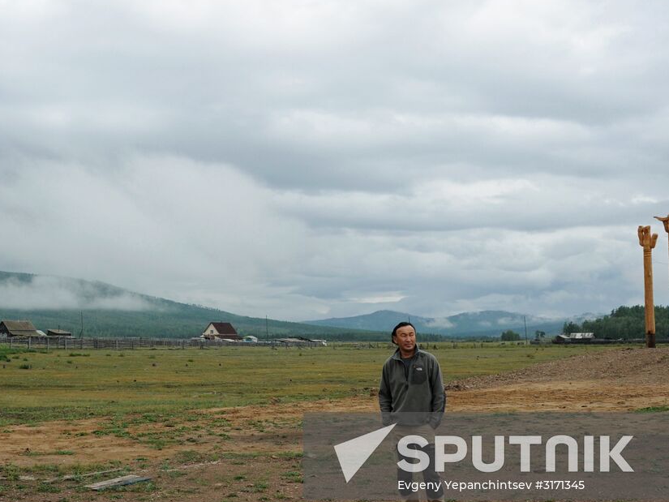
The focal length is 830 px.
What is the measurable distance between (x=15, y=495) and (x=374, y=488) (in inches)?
197

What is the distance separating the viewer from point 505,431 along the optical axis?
16637 millimetres

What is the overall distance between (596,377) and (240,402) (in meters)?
13.4

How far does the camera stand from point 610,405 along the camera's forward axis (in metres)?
21.9

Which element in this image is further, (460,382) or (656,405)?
(460,382)

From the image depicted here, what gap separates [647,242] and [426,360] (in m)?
31.6

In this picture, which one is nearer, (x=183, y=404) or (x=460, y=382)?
(x=183, y=404)

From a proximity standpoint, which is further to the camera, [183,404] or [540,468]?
[183,404]

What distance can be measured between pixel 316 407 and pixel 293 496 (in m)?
13.0

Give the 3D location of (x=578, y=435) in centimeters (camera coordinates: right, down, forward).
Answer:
(444, 336, 1588)

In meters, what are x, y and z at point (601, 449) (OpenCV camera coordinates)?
(4.29, 3.20, 14.08)

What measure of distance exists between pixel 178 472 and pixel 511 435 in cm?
652

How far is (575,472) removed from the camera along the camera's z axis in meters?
12.7

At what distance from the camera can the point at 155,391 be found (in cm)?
3333

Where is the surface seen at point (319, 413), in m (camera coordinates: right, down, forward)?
(-0.42, 4.27, 22.21)

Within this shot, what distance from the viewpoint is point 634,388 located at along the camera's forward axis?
27.5 meters

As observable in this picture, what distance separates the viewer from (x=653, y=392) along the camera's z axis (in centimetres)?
2563

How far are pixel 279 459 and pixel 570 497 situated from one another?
5.08m

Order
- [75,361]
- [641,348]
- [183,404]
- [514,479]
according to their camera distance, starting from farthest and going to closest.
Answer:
[75,361]
[641,348]
[183,404]
[514,479]

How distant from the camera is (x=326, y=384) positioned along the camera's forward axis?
3766cm

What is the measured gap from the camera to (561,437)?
51.4 ft

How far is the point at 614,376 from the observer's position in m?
31.0

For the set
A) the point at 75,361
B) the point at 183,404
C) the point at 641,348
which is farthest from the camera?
the point at 75,361
